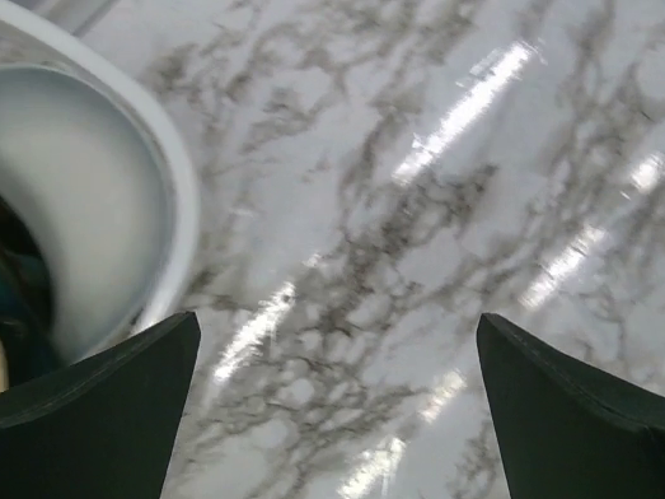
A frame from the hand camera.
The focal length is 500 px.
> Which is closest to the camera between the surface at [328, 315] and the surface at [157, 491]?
surface at [157, 491]
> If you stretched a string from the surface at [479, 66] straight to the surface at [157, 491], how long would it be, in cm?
41.0
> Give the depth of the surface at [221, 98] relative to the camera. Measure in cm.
42.6
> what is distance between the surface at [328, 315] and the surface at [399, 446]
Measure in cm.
12.9
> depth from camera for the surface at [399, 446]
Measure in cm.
42.2
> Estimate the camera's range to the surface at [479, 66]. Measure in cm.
42.4
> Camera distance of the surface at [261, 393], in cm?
42.3
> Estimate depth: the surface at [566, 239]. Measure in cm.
42.2
